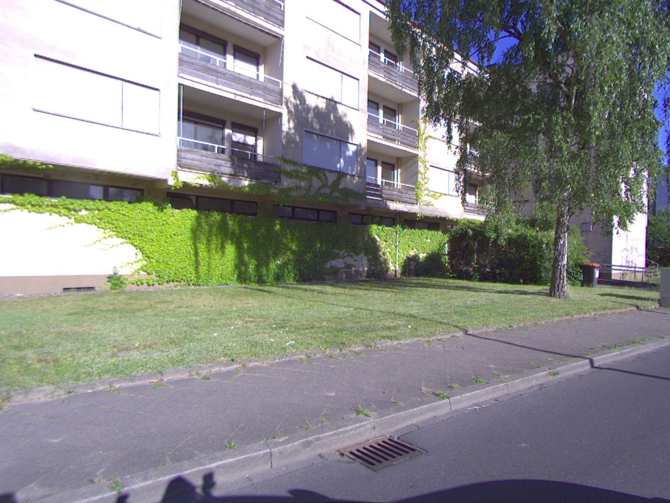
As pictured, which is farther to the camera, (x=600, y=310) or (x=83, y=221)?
(x=83, y=221)

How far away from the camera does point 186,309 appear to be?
28.0 ft

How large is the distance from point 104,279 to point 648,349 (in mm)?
13754

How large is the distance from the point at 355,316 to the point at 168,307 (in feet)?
13.0

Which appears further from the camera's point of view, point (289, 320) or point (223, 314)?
point (223, 314)

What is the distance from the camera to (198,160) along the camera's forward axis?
44.2ft

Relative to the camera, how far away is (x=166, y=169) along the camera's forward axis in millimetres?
12788

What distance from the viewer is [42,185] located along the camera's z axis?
12039mm

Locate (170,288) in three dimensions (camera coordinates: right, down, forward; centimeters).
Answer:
(-499, 107, 1275)

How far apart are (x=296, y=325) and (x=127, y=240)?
342 inches

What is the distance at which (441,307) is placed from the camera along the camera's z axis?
9265 millimetres

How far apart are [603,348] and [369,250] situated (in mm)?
14537

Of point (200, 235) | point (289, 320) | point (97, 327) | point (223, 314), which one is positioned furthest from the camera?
point (200, 235)

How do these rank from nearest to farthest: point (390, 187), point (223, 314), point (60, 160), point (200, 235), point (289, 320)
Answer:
point (289, 320)
point (223, 314)
point (60, 160)
point (200, 235)
point (390, 187)

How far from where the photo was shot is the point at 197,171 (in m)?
13.4

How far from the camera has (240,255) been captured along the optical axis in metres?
15.9

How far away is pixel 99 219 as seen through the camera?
41.8ft

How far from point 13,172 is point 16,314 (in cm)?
542

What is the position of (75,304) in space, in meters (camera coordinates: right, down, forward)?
(-5.61, 1.11, 9.21)

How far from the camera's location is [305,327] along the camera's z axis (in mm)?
6973

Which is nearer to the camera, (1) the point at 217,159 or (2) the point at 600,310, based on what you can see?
(2) the point at 600,310

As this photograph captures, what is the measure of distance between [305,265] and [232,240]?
3.57 m

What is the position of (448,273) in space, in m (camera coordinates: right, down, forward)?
(5.70, 1.08, 20.38)
